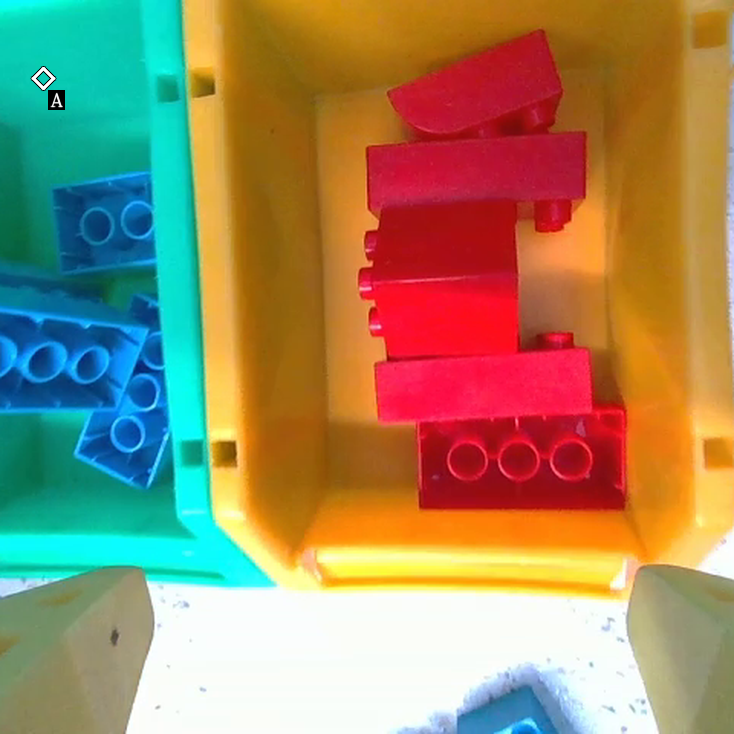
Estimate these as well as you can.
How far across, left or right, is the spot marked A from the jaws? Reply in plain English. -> Just about 11.0 centimeters left.
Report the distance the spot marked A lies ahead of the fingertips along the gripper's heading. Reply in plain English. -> It's 14.3 centimeters.
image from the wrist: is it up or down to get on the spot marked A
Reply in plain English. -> Move up in the image.
